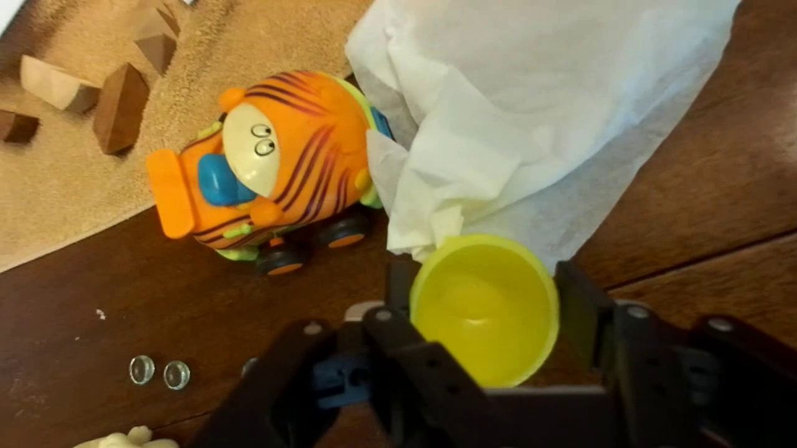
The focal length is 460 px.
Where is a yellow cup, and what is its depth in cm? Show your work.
Location: (482, 294)
Opposite edges: (431, 254), (548, 355)
Apparent span = sqrt((548 - 431)^2 + (355 - 254)^2) = 155 px
Physical span ≈ 5.2 cm
Distance from the camera = focal length * physical span / apparent span = 460 * 5.2 / 155 = 15.4 cm
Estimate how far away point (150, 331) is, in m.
0.33
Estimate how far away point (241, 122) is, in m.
0.22
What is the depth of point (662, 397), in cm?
8.5
